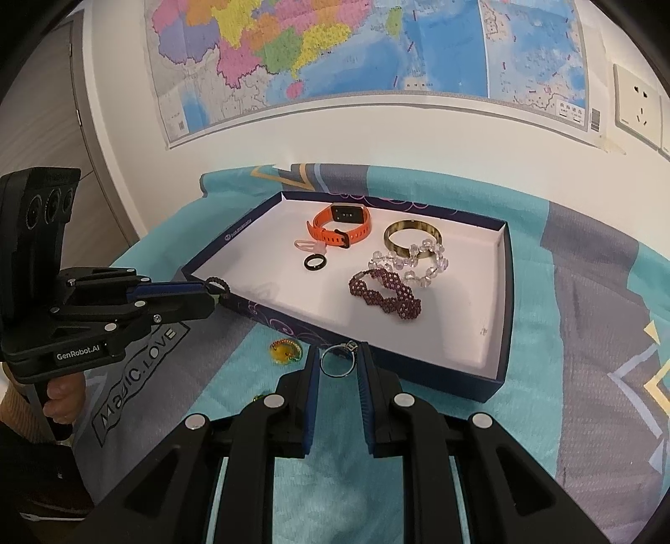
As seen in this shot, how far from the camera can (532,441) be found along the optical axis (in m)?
0.105

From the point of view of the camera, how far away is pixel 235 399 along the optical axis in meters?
0.163

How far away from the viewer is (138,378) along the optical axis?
7.07 inches

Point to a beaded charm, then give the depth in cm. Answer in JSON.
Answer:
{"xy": [285, 350], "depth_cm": 18.0}

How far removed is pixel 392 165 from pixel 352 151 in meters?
0.065

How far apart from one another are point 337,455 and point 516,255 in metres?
0.253

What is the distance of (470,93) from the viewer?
205 mm

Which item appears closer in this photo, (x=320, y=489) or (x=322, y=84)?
(x=320, y=489)

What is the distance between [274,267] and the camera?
10.36 inches

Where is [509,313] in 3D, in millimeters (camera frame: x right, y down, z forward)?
(119, 16, 147)

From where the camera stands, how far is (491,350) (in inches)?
6.20

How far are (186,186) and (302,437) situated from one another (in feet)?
2.635

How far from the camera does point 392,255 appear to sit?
0.785ft

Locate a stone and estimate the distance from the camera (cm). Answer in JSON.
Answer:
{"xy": [337, 363], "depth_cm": 17.6}

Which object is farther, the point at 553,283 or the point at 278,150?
the point at 278,150

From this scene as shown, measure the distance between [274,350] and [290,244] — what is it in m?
0.146

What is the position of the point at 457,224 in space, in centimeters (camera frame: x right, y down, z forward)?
(13.1, -7.0, 25.2)

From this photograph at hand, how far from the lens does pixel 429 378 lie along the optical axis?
0.463 ft

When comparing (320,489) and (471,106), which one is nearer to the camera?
(320,489)
